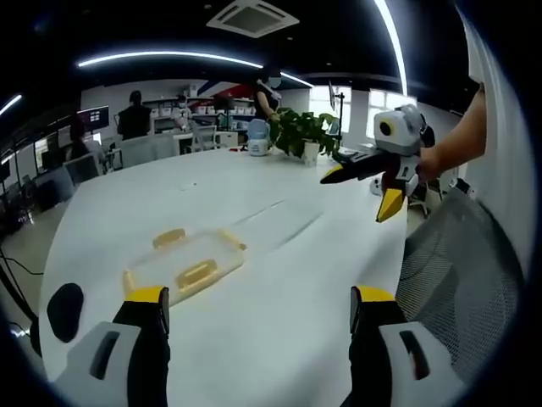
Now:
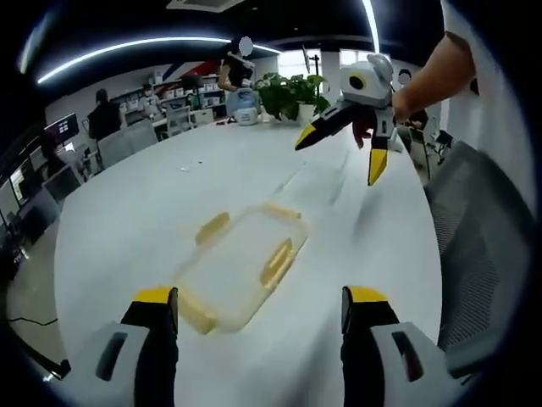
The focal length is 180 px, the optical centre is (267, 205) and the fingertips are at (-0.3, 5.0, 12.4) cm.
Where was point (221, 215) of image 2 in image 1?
[177, 230]
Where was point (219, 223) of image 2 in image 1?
[174, 236]
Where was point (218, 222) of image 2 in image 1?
[174, 235]
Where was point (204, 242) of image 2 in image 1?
[160, 248]
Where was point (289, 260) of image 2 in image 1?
[211, 278]
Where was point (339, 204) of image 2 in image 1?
[292, 243]
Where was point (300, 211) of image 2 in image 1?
[244, 242]
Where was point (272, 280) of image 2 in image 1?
[188, 287]
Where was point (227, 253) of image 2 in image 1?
[173, 260]
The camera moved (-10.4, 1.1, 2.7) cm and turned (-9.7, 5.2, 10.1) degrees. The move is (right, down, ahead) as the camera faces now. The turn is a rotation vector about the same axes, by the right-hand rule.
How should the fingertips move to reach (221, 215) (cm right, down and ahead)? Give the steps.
In image 1: (177, 230)
Lens distortion: too large to triangulate
Depth by eye ≈ 22.7 cm
Right of the camera = (x - centre x) · depth / focal length = (221 - 267) · 22.7 / 180 = -5.8 cm
Down from the camera = (y - centre y) · depth / focal length = (215 - 205) · 22.7 / 180 = 1.3 cm
Offset = (right, down, depth) - fingertips = (-5.8, 1.3, 22.7) - (-0.3, 5.0, 12.4) = (-5.5, -3.7, 10.3) cm
Between the fingers? no
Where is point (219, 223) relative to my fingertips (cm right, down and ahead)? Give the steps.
In image 1: (174, 236)
Lens distortion: too large to triangulate
Depth by eye ≈ 22.8 cm
Right of the camera = (x - centre x) · depth / focal length = (219 - 267) · 22.8 / 180 = -6.1 cm
Down from the camera = (y - centre y) · depth / focal length = (223 - 205) · 22.8 / 180 = 2.3 cm
Offset = (right, down, depth) - fingertips = (-6.1, 2.3, 22.8) - (-0.3, 5.0, 12.4) = (-5.8, -2.7, 10.4) cm
Between the fingers? no
